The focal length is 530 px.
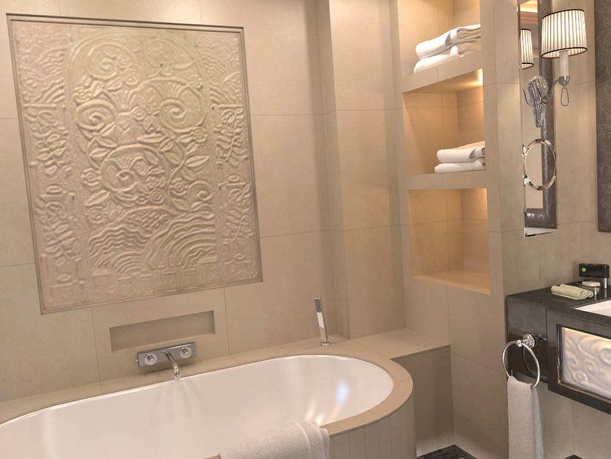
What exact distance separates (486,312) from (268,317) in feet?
3.68

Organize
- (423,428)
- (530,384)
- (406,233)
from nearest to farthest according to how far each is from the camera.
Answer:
(530,384), (423,428), (406,233)

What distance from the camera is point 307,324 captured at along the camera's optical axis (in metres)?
2.96

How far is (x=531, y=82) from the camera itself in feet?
7.64

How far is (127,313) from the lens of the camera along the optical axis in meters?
2.55

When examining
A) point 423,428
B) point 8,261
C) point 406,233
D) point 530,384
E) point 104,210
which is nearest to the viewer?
point 530,384

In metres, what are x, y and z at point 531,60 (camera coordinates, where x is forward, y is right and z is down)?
(2.32, 0.99, -0.74)

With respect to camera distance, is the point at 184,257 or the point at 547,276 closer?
the point at 547,276

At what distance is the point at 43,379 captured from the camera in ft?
7.92

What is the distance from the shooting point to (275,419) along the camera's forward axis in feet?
8.61

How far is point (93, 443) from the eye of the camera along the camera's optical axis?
2.31 meters

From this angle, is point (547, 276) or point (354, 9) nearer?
point (547, 276)

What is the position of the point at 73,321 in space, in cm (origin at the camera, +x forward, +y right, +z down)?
(245, -108, 43)

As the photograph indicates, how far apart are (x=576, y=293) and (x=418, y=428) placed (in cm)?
103

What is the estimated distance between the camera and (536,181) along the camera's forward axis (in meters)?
2.38

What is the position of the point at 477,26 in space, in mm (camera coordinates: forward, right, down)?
(2517, 816, -964)

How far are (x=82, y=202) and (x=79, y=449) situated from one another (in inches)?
42.8

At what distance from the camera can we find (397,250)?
9.85ft

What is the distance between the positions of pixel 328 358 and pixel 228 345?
529mm

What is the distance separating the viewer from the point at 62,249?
2.44m

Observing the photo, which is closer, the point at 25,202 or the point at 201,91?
the point at 25,202

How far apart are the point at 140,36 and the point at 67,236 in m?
1.01

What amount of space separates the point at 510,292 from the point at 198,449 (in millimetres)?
1586
